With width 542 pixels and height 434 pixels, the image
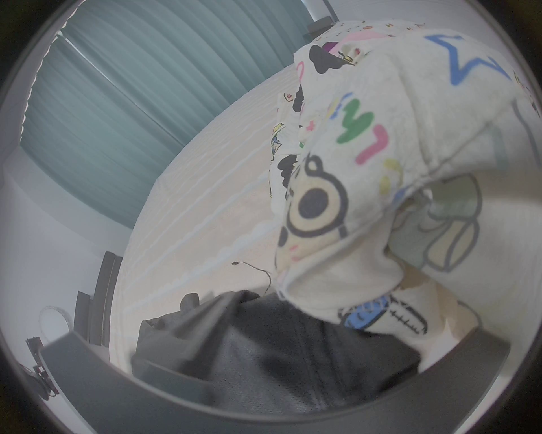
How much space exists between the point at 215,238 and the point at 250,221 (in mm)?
58

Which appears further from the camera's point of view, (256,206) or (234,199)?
(234,199)

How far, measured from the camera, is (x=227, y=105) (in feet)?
3.584

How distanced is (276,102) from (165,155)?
4.868 ft

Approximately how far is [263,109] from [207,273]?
0.420 m

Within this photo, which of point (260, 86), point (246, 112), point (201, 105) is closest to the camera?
point (246, 112)

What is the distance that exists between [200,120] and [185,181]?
1129 mm

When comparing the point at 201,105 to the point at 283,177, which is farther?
the point at 201,105

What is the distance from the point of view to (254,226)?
158 mm

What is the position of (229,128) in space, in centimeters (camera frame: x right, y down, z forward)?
(-13.8, -29.8, 43.6)

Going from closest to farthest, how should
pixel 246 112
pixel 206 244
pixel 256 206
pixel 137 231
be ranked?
pixel 256 206 → pixel 206 244 → pixel 246 112 → pixel 137 231

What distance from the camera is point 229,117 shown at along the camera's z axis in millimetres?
564

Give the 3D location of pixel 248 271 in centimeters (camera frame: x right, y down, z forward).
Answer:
(-2.1, 5.1, 13.5)

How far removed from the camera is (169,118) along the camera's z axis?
1.005 m

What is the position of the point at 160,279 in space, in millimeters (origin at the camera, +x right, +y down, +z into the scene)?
(-208, 116, 224)

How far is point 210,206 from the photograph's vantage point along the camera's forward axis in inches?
9.23

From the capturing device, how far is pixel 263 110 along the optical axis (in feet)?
1.159

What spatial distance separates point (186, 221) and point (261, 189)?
0.178 meters

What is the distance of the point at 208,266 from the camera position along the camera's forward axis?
168mm

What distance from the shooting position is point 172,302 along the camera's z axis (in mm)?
175

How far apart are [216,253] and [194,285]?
55 mm

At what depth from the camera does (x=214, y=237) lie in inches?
7.41

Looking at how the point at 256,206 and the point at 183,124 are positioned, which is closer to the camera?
the point at 256,206
